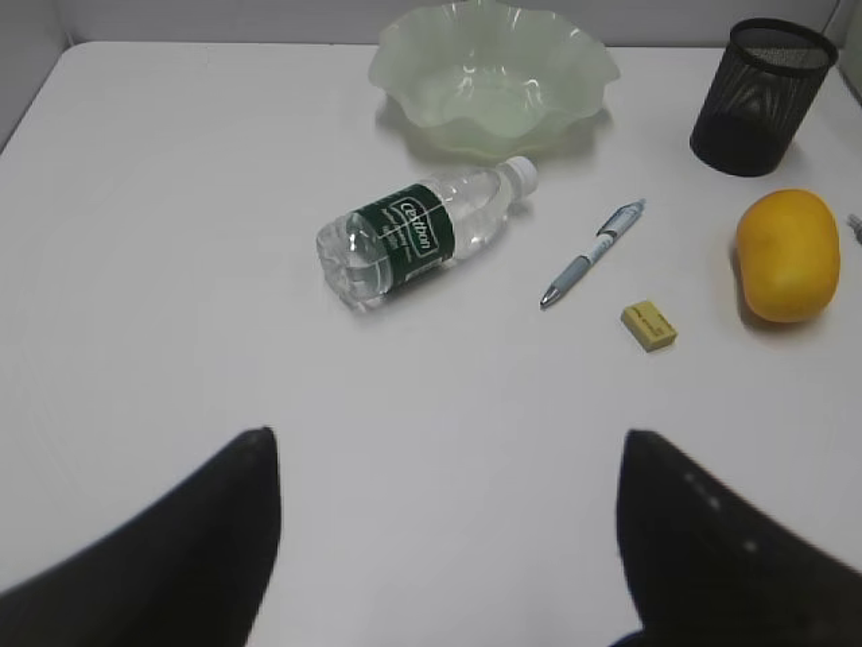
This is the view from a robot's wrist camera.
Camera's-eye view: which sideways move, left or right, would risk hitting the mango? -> Right
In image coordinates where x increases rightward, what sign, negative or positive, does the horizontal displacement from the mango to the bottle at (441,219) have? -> Negative
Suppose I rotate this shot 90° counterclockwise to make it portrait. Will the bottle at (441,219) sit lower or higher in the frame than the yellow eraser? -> Lower
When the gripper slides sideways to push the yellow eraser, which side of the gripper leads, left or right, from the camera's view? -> Right
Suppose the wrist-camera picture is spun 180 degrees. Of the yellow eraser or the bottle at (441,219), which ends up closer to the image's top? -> The yellow eraser
